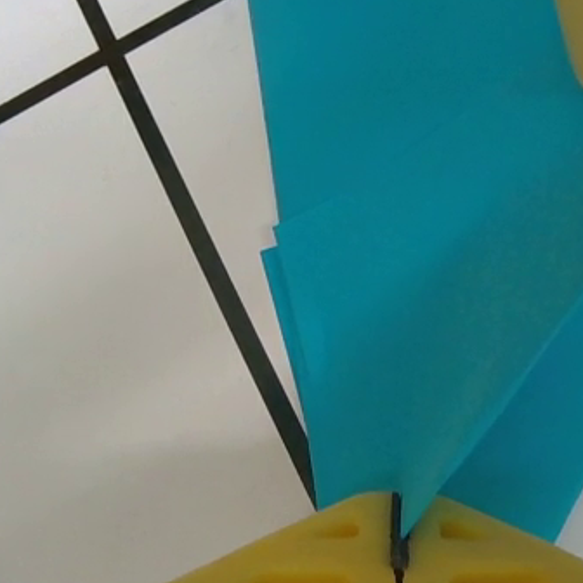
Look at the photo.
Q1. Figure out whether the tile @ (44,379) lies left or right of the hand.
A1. left

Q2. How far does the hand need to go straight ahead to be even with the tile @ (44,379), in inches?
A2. approx. 1.3 in

